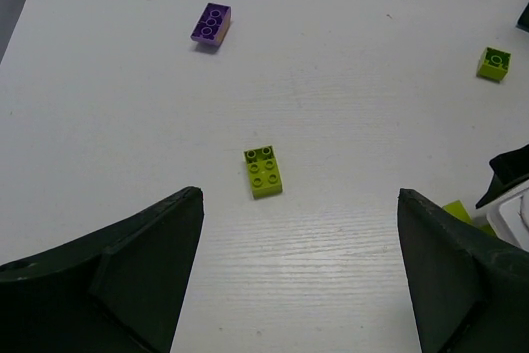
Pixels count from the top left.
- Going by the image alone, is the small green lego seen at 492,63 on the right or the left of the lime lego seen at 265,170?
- right
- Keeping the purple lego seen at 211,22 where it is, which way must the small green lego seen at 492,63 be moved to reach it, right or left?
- left
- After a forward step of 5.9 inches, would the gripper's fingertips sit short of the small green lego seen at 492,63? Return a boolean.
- true
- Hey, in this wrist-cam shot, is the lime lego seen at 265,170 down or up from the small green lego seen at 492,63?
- down
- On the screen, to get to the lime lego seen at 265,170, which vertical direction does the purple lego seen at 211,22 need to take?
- down
